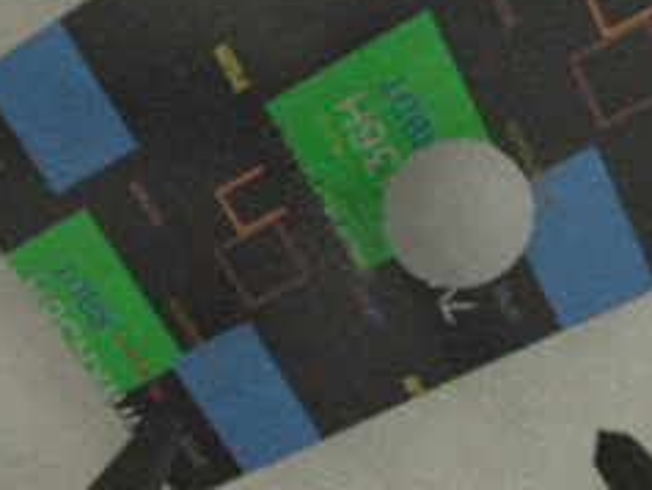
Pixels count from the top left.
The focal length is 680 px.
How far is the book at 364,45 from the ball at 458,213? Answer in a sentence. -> The real-world distance between the book at 364,45 and the ball at 458,213 is approximately 6.0 cm.
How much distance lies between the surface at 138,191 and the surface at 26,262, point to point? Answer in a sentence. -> The vector from the surface at 138,191 to the surface at 26,262 has a length of 4.5 cm.
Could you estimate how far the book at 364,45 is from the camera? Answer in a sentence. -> The distance between the lens and the book at 364,45 is 19.3 cm.
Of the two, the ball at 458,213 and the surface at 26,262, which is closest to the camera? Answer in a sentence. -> In the depth comparison of the ball at 458,213 and the surface at 26,262, the closer one is the ball at 458,213.
